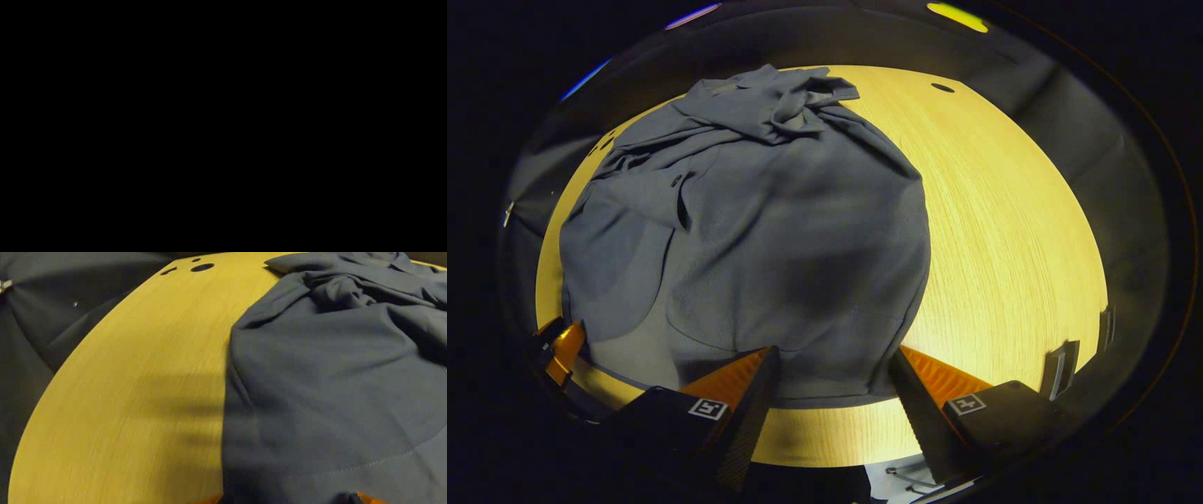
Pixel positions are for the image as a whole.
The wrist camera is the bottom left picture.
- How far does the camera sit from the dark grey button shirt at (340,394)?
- 16.7 cm
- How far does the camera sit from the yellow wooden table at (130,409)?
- 22.0 cm
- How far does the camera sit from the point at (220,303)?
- 33.4 cm
